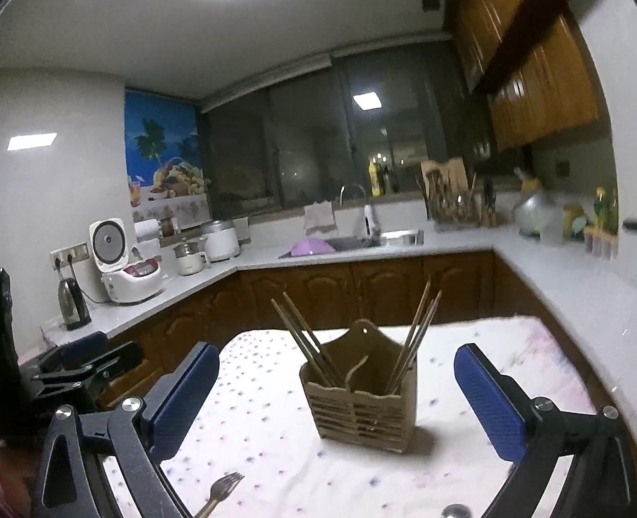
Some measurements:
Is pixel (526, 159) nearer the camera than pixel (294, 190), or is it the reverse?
Pixel (526, 159).
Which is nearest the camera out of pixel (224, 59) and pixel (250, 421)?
Pixel (250, 421).
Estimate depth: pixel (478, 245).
Around 1.16 metres.
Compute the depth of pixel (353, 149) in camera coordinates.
Around 1.96 metres.
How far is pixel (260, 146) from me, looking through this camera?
Around 2.23 metres.
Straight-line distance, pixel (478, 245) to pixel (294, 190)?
Around 1.47 metres.
